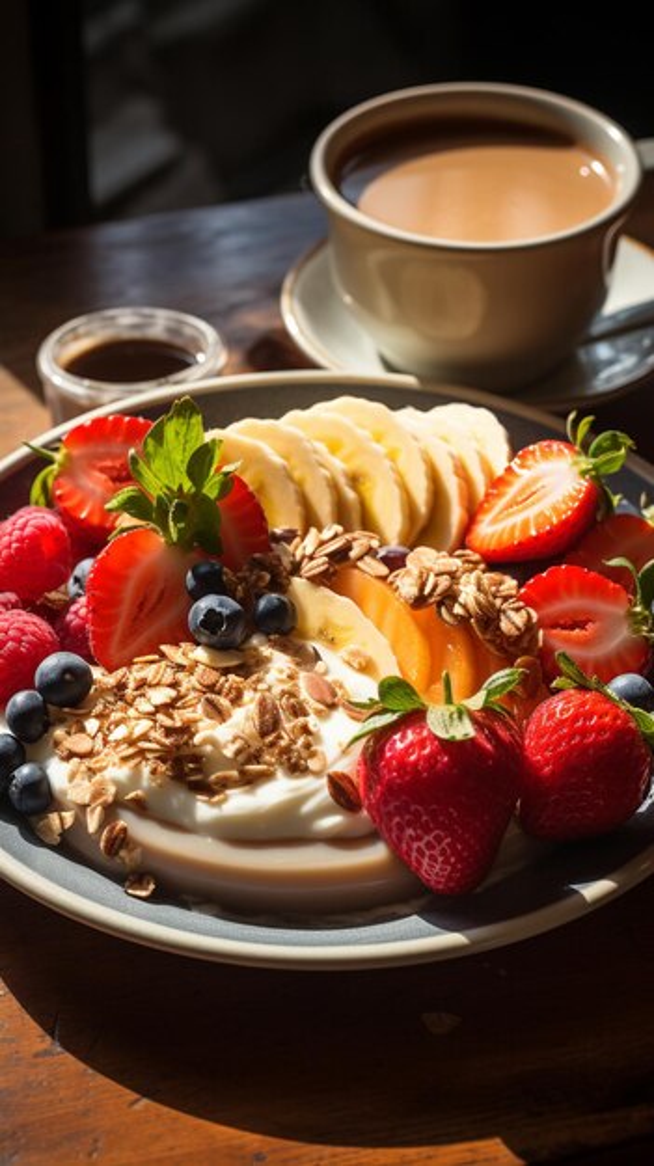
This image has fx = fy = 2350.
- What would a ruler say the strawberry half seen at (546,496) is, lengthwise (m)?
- 0.048 m
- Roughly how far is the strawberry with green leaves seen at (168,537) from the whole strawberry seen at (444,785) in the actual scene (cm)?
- 10.7 cm
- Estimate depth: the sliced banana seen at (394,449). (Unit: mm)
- 631 mm
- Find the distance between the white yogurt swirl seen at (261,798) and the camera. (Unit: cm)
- 53.9 cm
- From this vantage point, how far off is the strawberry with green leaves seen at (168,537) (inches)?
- 23.0 in
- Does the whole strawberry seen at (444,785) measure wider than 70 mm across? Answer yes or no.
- no
